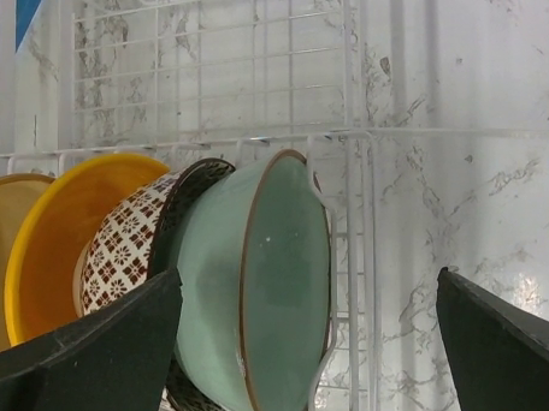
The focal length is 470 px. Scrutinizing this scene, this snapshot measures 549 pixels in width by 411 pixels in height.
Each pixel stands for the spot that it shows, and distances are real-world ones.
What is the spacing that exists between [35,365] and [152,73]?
15.63 inches

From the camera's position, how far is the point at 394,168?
35.1cm

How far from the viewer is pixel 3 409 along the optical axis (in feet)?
0.222

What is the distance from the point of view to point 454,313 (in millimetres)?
126

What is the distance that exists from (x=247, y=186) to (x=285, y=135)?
222mm

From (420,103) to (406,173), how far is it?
5.3cm

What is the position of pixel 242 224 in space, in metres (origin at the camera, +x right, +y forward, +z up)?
(-0.010, 0.158, -0.006)

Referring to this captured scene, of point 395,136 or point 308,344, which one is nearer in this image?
point 308,344

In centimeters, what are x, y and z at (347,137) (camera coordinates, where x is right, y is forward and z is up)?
(5.7, 36.6, 5.3)

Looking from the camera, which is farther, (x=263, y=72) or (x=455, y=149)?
(x=263, y=72)

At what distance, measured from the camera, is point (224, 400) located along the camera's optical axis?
169 mm

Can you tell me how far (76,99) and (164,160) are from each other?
121 millimetres

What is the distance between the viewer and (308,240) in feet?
0.771

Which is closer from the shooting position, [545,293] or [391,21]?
[545,293]

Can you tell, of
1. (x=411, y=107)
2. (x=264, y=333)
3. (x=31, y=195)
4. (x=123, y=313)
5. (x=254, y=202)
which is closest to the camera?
(x=123, y=313)

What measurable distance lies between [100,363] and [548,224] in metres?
0.307

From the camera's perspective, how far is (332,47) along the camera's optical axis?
0.375m

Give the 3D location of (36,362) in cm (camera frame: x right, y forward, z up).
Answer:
(-4.0, 8.3, -2.7)

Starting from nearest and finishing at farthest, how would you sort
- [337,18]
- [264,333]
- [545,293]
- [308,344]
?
[264,333] → [308,344] → [545,293] → [337,18]

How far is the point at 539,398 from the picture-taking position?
0.255 feet

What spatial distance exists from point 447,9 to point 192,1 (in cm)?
22.0

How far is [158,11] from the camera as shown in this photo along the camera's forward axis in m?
0.442

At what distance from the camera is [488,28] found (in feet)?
1.079
